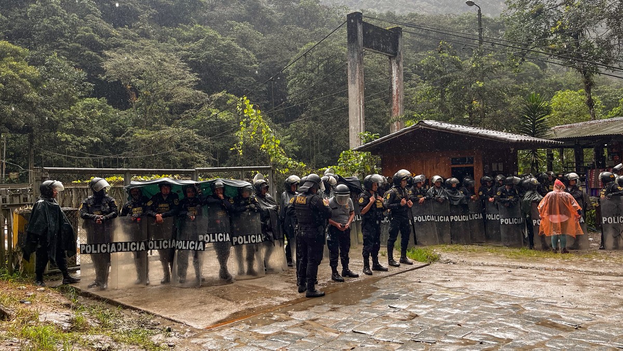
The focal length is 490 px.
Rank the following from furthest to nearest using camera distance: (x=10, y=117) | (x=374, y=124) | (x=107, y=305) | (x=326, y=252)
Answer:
(x=374, y=124), (x=10, y=117), (x=326, y=252), (x=107, y=305)

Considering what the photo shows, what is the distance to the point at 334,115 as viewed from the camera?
3522 cm

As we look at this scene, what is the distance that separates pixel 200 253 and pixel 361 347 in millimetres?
3746

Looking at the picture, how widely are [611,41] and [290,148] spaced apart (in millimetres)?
19171

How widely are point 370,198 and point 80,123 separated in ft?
81.6

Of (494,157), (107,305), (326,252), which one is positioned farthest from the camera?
(494,157)

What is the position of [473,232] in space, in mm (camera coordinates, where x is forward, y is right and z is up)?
(12961, 4265, -1494)

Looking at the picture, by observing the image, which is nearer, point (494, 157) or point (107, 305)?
point (107, 305)

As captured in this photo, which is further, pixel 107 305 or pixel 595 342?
pixel 107 305

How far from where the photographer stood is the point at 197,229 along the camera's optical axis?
799 cm

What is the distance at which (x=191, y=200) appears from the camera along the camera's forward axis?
27.2 feet

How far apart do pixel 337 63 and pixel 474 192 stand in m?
23.4

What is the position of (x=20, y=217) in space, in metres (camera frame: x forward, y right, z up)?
(8.43, -4.98, -0.71)

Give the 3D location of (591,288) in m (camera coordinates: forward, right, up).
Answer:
(7.39, 4.20, -1.70)

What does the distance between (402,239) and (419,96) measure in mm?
13810

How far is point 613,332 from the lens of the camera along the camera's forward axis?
5.31 m

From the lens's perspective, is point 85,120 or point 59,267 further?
point 85,120

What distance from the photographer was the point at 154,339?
5508 millimetres

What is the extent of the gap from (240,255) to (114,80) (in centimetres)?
2963

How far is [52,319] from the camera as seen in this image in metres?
5.80

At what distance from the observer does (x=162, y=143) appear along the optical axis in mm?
29656

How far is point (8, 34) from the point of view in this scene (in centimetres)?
3484

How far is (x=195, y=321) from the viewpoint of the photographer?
6168 mm
